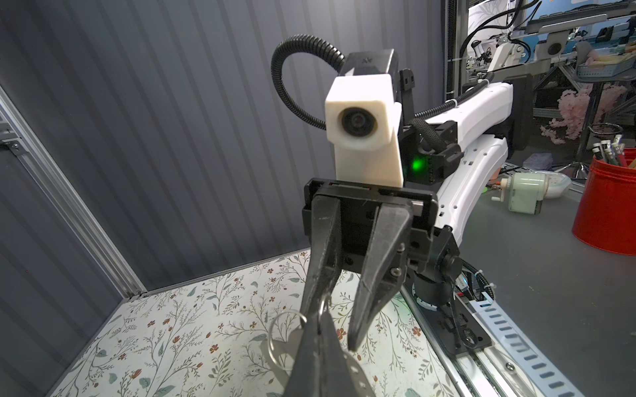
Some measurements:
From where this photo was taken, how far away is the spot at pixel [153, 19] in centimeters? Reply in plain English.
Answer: The depth is 46 cm.
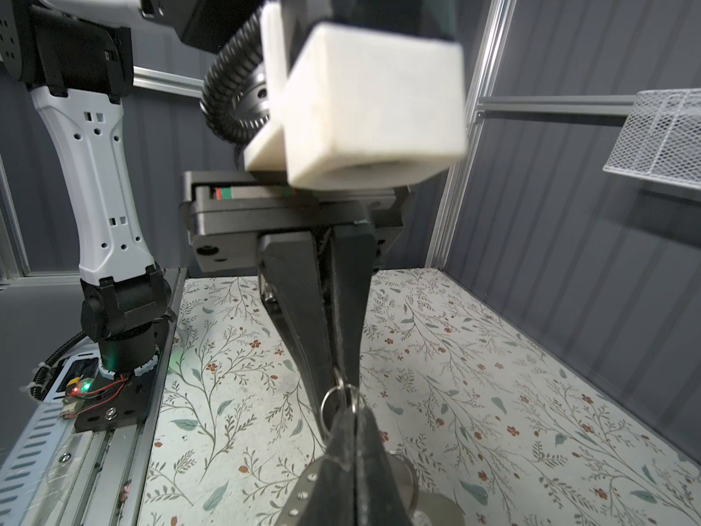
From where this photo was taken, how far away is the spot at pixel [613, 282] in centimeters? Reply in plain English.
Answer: The depth is 55 cm.
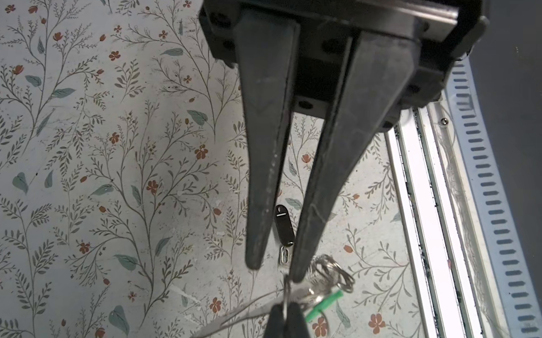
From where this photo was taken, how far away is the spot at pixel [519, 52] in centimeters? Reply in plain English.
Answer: The depth is 38 cm.
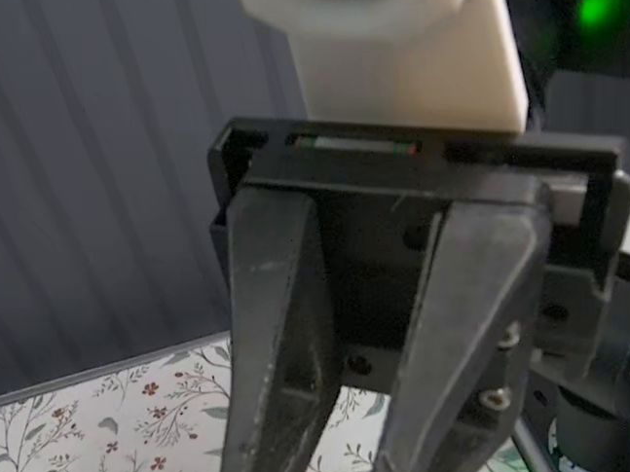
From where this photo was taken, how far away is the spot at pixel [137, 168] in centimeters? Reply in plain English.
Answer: The depth is 62 cm.
